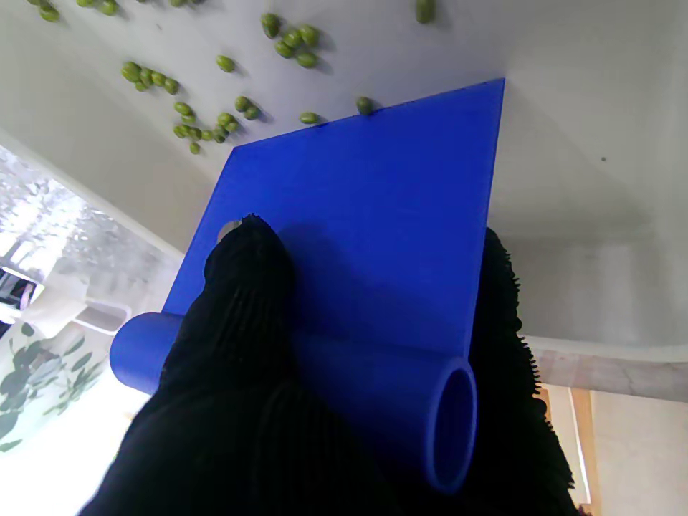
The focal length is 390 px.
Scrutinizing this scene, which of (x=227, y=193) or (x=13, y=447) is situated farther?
(x=13, y=447)

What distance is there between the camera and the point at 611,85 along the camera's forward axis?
101 mm

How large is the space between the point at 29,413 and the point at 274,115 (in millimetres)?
1037

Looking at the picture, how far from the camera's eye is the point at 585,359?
27.0 centimetres

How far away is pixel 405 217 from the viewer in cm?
10.1

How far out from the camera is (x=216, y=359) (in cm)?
6.6

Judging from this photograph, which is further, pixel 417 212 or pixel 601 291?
pixel 601 291

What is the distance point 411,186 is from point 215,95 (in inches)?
3.51

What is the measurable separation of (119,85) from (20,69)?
0.105ft

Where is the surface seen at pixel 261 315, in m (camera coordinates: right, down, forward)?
(-0.016, 0.011, 0.077)

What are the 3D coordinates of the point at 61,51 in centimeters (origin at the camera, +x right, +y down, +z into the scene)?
(-10.8, -7.9, 14.9)

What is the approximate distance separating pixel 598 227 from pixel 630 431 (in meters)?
0.236

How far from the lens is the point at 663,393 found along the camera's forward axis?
0.281 metres

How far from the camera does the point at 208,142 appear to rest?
173 millimetres

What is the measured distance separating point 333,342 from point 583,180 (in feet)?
0.334

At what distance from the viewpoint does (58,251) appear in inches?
18.74

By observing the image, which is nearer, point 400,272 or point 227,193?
point 400,272

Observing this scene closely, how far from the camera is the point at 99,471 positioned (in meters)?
0.622

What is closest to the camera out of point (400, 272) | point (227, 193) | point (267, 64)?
point (400, 272)

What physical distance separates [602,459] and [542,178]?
0.865 ft

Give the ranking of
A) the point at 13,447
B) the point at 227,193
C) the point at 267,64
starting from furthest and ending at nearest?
the point at 13,447
the point at 227,193
the point at 267,64

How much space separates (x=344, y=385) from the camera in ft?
0.258

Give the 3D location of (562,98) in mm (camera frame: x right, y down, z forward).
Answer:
(60, -44, 108)
